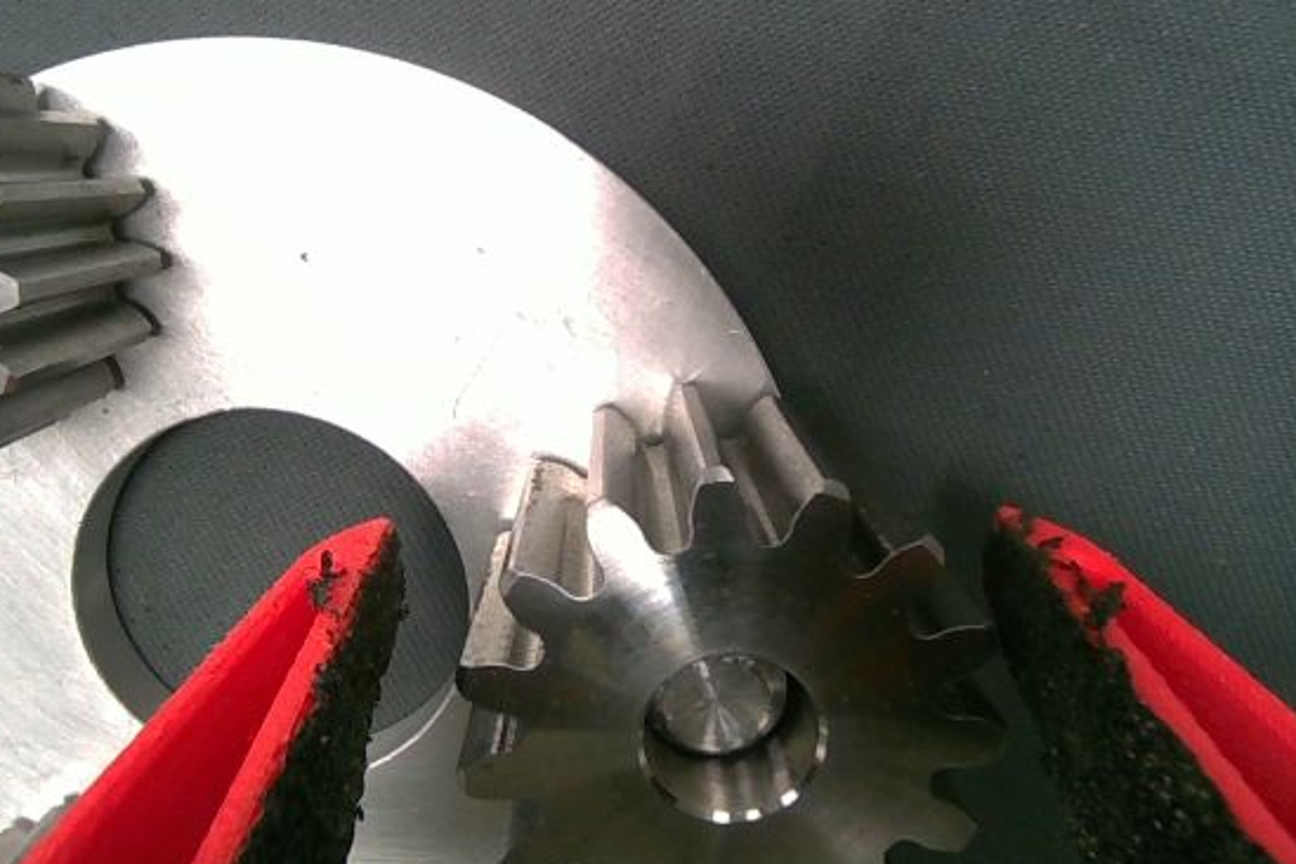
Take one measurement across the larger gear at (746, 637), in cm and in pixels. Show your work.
True size ≈ 4.9 cm
Endpoints: (470, 637), (990, 637)
Apparent size = 990 − 470 = 520 px
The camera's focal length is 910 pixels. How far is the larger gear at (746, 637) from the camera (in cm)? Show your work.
Distance = focal length × true size / apparent size = 910 × 4.9 / 520 = 8.6 cm
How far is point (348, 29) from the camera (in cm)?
10.8
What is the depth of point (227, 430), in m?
0.118
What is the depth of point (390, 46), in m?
0.109
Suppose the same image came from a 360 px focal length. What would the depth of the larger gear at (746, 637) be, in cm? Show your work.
Distance = focal length × true size / apparent size = 360 × 4.9 / 520 = 3.4 cm
